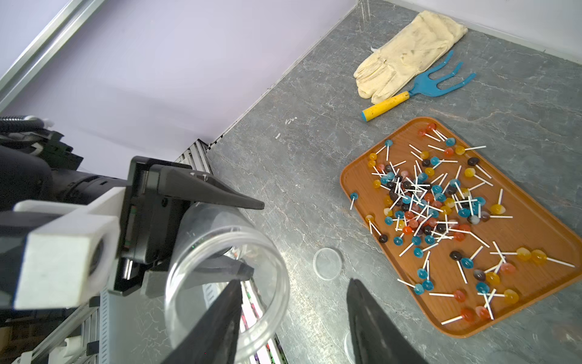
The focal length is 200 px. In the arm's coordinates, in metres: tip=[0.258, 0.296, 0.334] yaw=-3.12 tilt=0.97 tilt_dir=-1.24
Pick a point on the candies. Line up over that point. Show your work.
Candies: pixel (434, 208)
Spot straight below the gripper: (366, 284)
Error right in the image ~ 0.129 m
Error up in the image ~ 0.112 m
Image right, in the arm's axes = (cos(yaw), sin(yaw)) = (cos(-3.12), sin(-3.12)) = (-1.000, -0.022)
Image up, in the arm's axes = (-sin(yaw), cos(yaw)) = (0.022, -1.000)
Move = error right * image right + error up * image up = 0.129 * (-1.000, -0.022) + 0.112 * (0.022, -1.000) = (-0.127, -0.115) m
New position = tip + move = (0.258, 0.296) + (-0.127, -0.115) = (0.131, 0.181) m
Distance to move = sqrt((-0.127)**2 + (-0.115)**2) = 0.171 m
Lined up before the move (within 0.02 m)? 0.171 >= 0.02, so no
